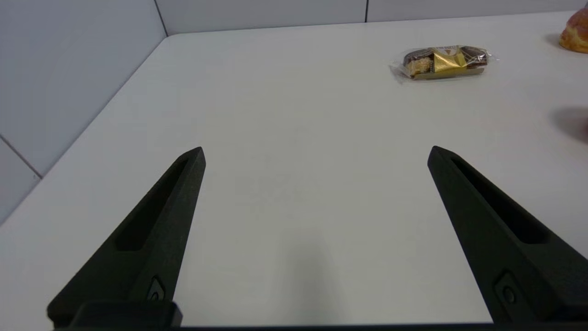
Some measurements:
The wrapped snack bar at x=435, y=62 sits 39.0 cm from the camera.
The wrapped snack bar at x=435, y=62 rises 3.2 cm from the table.
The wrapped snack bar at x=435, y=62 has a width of 4.1 cm.
